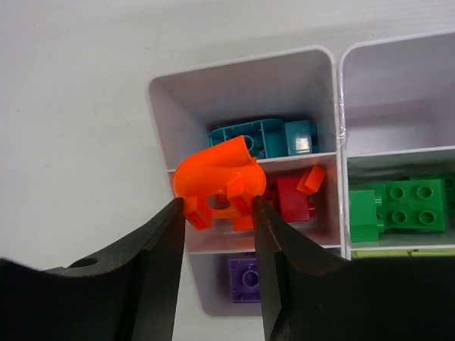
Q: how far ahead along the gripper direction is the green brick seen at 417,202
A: 0.02 m
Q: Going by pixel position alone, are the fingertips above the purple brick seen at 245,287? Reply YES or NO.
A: YES
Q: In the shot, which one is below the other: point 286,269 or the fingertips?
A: point 286,269
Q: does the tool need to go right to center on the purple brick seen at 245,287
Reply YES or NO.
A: YES
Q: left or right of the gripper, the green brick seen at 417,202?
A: right
